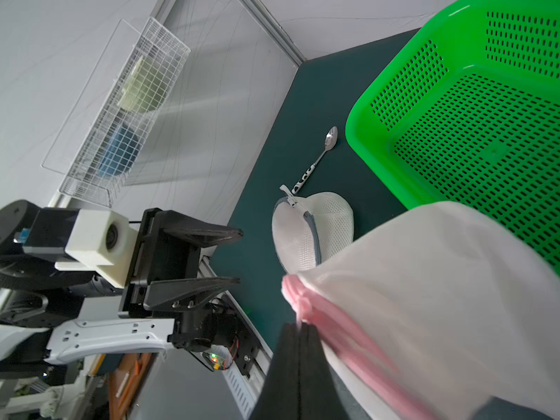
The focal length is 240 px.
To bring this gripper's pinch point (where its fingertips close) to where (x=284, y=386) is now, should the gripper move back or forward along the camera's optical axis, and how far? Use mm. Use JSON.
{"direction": "back", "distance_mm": 30}

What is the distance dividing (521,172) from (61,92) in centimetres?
85.0

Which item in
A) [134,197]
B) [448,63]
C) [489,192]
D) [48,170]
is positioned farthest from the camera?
[134,197]

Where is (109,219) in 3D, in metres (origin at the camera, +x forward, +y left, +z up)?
(0.198, 0.136, -0.007)

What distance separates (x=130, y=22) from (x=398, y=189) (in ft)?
2.247

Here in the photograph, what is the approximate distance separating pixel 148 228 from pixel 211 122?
54.2 cm

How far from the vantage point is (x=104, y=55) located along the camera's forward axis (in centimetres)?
55.4

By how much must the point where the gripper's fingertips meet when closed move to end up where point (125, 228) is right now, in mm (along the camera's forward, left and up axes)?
(123, 143, 33)

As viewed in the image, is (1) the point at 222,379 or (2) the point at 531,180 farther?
(1) the point at 222,379

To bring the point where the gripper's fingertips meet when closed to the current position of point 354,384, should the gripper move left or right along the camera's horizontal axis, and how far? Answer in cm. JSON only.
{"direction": "right", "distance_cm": 2.3}

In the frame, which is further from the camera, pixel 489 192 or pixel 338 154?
pixel 338 154

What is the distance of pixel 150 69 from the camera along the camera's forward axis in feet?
1.769

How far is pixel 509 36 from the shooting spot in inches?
11.83

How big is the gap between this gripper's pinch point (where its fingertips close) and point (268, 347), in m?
0.452

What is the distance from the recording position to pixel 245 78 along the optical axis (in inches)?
29.03

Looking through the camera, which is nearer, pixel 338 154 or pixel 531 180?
pixel 531 180

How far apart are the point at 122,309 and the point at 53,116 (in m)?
0.544

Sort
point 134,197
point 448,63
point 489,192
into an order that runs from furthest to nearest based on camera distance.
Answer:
point 134,197, point 448,63, point 489,192

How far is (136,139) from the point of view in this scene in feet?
1.868

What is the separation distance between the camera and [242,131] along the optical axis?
30.50 inches

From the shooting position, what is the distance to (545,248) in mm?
252

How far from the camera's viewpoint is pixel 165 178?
0.694m

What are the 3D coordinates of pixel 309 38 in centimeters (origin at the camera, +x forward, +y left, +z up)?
(70.4, -9.2, 48.8)

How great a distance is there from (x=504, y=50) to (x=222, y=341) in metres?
0.702

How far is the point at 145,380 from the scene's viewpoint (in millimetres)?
808

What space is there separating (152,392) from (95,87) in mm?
798

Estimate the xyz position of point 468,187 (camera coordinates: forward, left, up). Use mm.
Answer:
(323, -273, 30)
